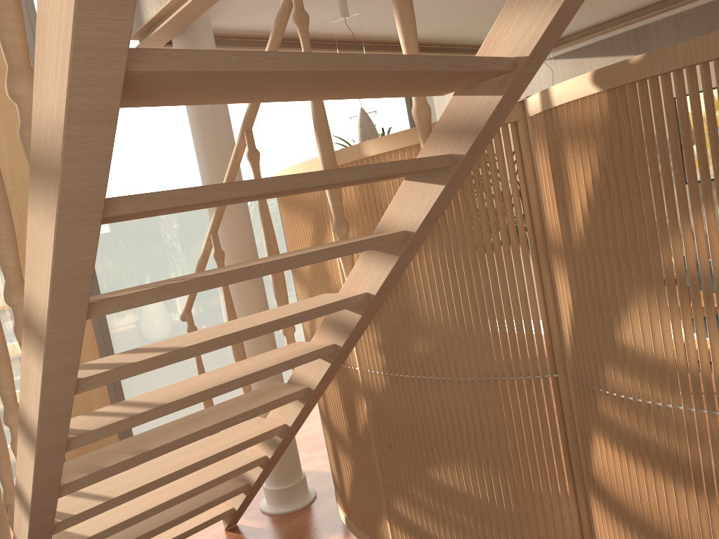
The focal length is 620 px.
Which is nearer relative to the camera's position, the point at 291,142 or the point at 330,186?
the point at 330,186

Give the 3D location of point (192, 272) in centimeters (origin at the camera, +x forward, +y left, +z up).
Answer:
(479, 128, -2)

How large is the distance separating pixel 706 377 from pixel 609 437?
1.12ft

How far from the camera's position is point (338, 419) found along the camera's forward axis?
2511mm

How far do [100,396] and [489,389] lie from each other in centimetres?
330

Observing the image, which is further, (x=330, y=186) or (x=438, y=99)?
(x=438, y=99)

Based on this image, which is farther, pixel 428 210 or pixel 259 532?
pixel 259 532

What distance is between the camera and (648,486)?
1.52 meters

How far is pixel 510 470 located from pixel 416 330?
0.51m

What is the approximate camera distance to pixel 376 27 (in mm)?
3722

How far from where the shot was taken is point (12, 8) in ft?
3.25

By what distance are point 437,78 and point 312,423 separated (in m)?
3.53

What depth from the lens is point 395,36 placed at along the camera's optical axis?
13.1 feet

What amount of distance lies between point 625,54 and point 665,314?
13.0 feet

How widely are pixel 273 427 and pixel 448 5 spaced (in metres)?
2.54

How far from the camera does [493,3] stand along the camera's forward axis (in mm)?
3667

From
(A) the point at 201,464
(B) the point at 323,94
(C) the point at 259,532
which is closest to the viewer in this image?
(B) the point at 323,94

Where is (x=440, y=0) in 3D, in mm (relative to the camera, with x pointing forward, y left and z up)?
(3427, -446, 1482)

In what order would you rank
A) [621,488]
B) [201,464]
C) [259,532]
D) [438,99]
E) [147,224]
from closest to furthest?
1. [621,488]
2. [201,464]
3. [259,532]
4. [147,224]
5. [438,99]

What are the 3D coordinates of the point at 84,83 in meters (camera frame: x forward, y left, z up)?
(0.77, 0.34, 0.23)

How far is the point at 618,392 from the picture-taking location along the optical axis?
1.54 metres

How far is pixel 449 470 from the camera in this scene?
79.5 inches

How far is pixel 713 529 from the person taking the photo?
1.40 metres
